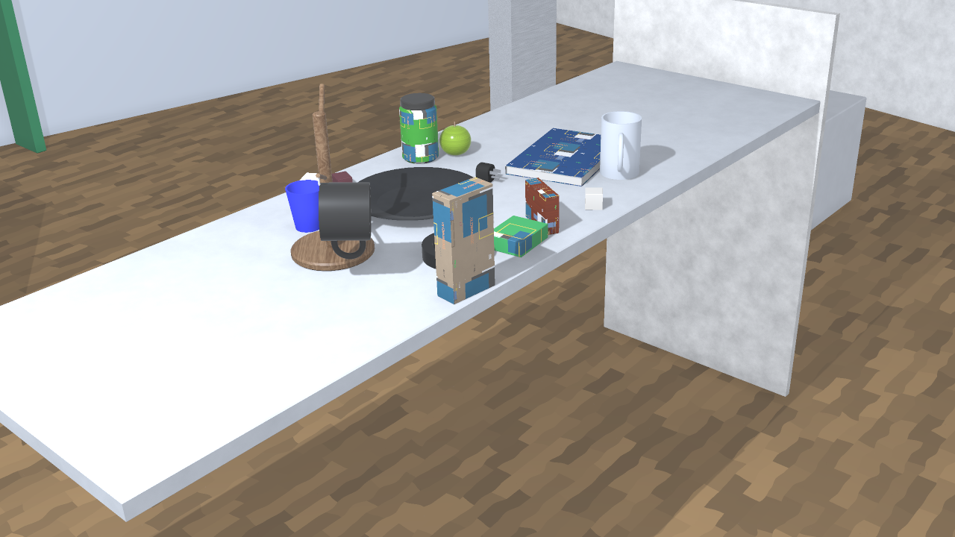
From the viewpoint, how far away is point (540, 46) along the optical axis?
3.300 meters

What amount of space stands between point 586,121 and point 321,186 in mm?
889

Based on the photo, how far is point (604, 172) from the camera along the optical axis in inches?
77.97

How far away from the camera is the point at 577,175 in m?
1.945

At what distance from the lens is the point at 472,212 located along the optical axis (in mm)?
1513

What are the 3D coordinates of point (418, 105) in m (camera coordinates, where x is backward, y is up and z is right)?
(-2.013, 0.320, -0.116)

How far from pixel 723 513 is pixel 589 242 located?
0.894 metres

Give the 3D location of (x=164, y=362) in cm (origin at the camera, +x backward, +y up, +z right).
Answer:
(-142.9, -13.0, -43.6)

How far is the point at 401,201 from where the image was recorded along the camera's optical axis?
189.4cm

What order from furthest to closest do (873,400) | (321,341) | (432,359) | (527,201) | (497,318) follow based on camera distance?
1. (497,318)
2. (432,359)
3. (873,400)
4. (527,201)
5. (321,341)

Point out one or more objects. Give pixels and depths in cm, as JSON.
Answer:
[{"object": "plug", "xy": [486, 171], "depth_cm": 195.3}, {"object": "box", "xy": [542, 204], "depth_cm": 174.5}]

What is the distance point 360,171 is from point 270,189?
2.137 meters

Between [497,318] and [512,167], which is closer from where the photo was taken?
[512,167]

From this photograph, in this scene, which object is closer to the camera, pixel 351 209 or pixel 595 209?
pixel 351 209

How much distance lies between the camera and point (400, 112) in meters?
2.040

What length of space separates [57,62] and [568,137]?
3341mm

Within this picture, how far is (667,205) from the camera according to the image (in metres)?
2.751

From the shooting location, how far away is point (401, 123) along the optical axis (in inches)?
80.72
